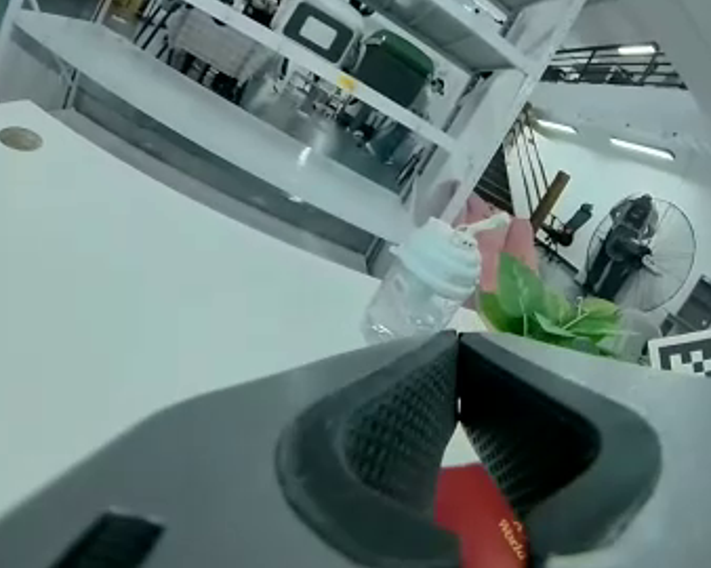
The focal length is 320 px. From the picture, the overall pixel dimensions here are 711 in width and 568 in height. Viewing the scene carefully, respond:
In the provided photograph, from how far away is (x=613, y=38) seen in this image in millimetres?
2658

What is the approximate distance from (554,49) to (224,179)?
176.8cm

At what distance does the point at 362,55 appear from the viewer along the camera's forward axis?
0.946m

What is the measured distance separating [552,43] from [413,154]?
3.296 metres

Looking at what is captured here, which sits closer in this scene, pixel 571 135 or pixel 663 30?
pixel 663 30

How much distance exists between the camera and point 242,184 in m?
1.739

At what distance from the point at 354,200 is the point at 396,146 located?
3.448 metres

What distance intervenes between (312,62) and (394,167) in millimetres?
3746

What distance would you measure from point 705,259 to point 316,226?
4171mm

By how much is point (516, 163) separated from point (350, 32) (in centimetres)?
446.4

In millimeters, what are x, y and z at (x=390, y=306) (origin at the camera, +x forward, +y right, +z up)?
(348, 36, -24)

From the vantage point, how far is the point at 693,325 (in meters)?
2.400

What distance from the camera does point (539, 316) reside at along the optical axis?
0.276 metres

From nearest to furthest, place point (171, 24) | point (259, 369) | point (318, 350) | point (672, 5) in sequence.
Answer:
point (259, 369) → point (318, 350) → point (672, 5) → point (171, 24)

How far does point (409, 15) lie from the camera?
1.060 metres

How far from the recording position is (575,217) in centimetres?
398.1

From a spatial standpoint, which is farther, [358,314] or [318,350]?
[358,314]

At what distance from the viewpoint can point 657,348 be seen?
18.7cm

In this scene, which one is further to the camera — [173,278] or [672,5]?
[672,5]

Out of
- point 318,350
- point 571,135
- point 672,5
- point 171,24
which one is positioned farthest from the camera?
point 571,135

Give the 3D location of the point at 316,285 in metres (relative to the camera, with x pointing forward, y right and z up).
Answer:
(0.421, -0.049, -0.002)

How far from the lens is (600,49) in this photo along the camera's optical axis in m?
3.045

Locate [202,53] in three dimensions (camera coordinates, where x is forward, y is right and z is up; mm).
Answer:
(1968, -1266, 1578)
